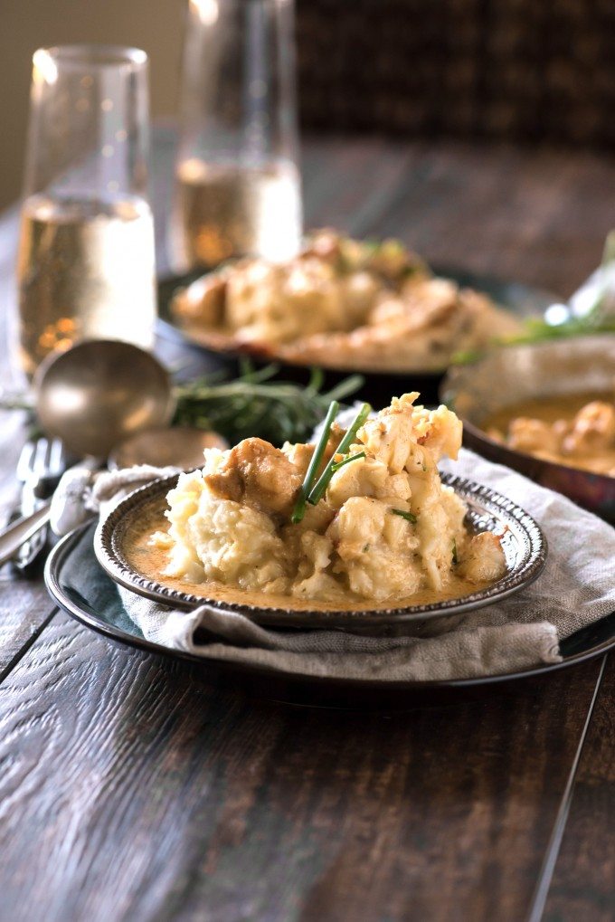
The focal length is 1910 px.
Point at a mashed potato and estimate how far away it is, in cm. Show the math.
Location: (345, 526)
Edge pixels: (171, 528), (464, 506)
Size in pixels = sqrt((464 - 171)^2 + (528 - 506)^2) = 294 px
True size ≈ 11.7 cm
Depth = focal length * true size / size in pixels = 1910 * 11.7 / 294 = 76.0 cm
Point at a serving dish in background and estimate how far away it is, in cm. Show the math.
Location: (333, 375)
Edge pixels: (164, 338), (557, 299)
Size in pixels = sqrt((557 - 164)^2 + (338 - 299)^2) = 395 px
True size ≈ 23.4 cm
Depth = focal length * true size / size in pixels = 1910 * 23.4 / 395 = 113.1 cm
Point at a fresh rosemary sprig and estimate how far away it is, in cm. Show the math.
Location: (258, 404)
Edge pixels: (177, 408), (360, 386)
Size in pixels = sqrt((360 - 177)^2 + (408 - 386)^2) = 184 px
True size ≈ 9.7 cm
Depth = focal length * true size / size in pixels = 1910 * 9.7 / 184 = 100.7 cm
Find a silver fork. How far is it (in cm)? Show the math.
Location: (38, 488)
Edge pixels: (26, 566), (45, 436)
Size in pixels = sqrt((45 - 26)^2 + (566 - 436)^2) = 131 px
True size ≈ 6.7 cm
Depth = focal length * true size / size in pixels = 1910 * 6.7 / 131 = 97.7 cm
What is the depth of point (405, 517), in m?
0.759
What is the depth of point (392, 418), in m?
0.763
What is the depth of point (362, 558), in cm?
74.2
